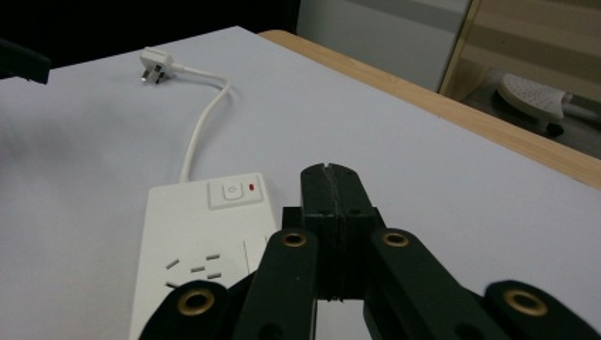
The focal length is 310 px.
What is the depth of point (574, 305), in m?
0.195
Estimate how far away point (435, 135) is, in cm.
32.9
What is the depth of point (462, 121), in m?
0.388
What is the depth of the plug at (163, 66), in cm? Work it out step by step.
Real size ≈ 4.7 cm
Edge pixels: (144, 64), (182, 68)
Size in the image = √((182 − 144)² + (68 − 64)²) = 38 px
Depth = focal length × real size ÷ size in the image = 310 × 4.7 ÷ 38 = 38.3 cm
